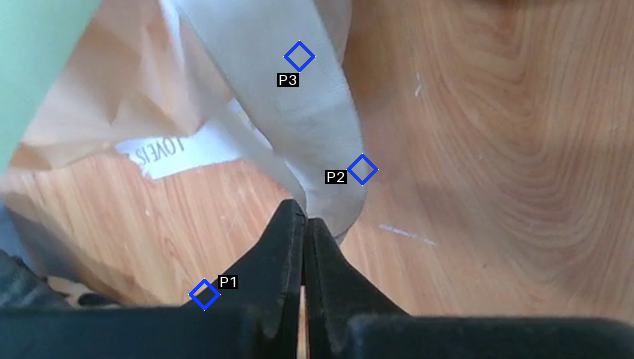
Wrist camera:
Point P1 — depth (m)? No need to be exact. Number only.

0.09

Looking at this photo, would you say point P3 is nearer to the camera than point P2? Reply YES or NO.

YES

